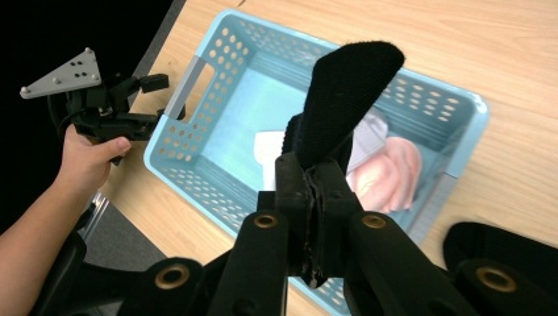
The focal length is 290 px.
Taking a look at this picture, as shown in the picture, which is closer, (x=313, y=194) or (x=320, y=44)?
(x=313, y=194)

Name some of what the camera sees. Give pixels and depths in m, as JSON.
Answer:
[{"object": "basket", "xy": [199, 173], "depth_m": 0.400}]

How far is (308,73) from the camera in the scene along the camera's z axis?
1.191 feet

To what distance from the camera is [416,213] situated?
0.767 ft

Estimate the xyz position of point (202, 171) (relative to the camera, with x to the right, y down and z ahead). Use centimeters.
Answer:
(-10.7, 1.8, 40.3)

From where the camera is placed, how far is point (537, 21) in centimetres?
28.1

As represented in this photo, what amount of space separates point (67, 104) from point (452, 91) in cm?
39.9

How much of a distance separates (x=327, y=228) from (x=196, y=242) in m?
0.352

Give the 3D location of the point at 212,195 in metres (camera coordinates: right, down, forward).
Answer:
(-0.079, 0.044, 0.346)

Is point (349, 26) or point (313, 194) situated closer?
point (313, 194)

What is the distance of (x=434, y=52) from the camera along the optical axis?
31.3 cm

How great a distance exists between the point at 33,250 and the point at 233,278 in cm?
46.9

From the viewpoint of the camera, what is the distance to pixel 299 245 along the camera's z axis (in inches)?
3.24

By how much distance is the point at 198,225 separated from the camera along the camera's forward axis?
1.302 feet

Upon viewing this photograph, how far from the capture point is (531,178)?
0.265 meters

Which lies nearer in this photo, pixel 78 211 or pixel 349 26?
pixel 349 26

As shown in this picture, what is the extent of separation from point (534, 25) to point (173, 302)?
1.283ft

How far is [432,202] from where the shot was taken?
22.0cm
